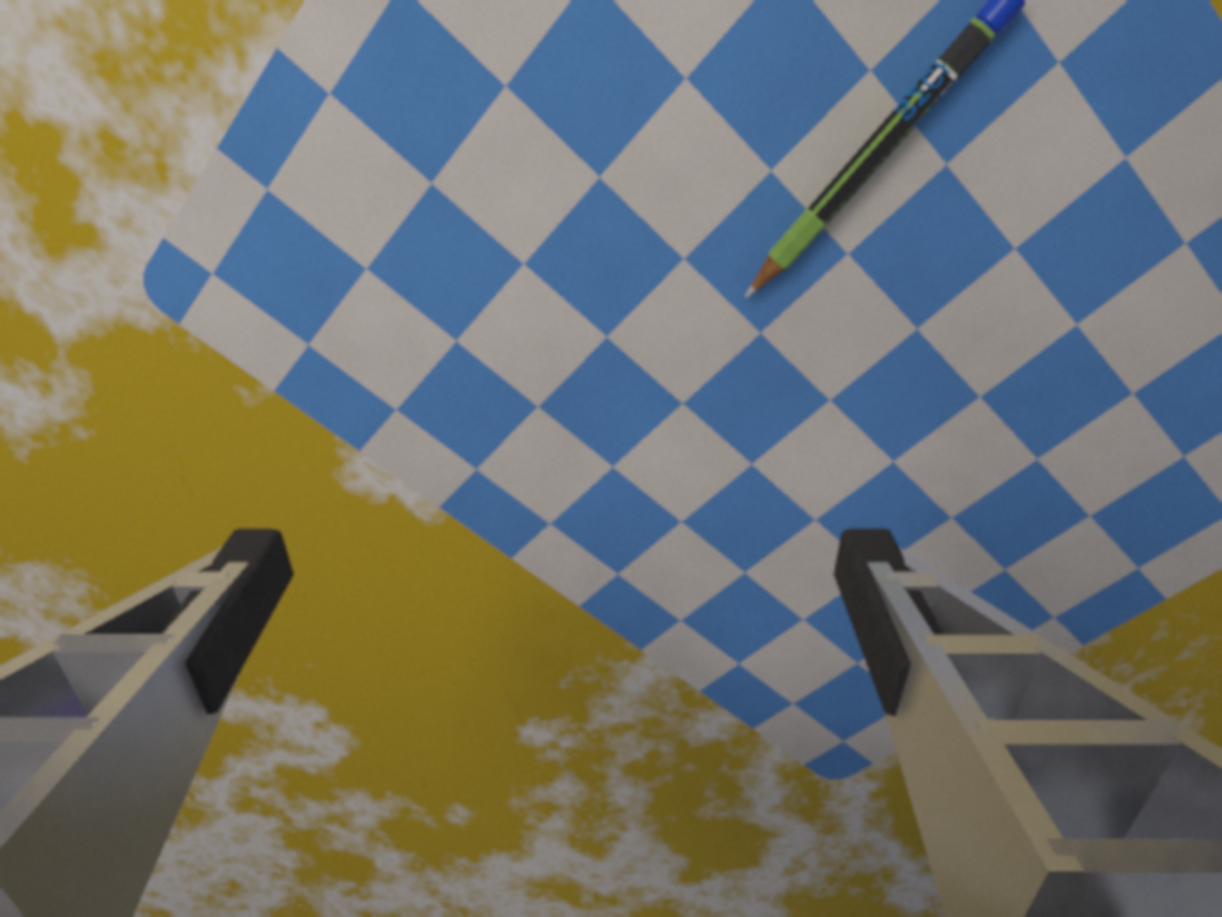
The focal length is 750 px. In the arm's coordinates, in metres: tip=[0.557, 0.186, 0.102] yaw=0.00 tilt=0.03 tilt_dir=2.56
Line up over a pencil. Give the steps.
Pencil: pixel (888, 134)
Going straight down, the gripper lands at: (593, 326)
Error right in the picture ≈ 0.077 m
Error up in the picture ≈ 0.055 m
Picture right, in the arm's axes = (cos(yaw), sin(yaw)) = (cos(0.00), sin(0.00)) = (1.000, 0.000)
Picture up, in the arm's axes = (-sin(yaw), cos(yaw)) = (0.000, 1.000)
Move = error right × picture right + error up × picture up = 0.077 × (1.000, 0.000) + 0.055 × (0.000, 1.000) = (0.077, 0.055) m
New position = tip + move = (0.557, 0.186) + (0.077, 0.055) = (0.634, 0.241) m
Length of the move = √(0.077² + 0.055²) = 0.095 m
Lined up already (within 0.02 m)? 0.095 ≥ 0.02, so no
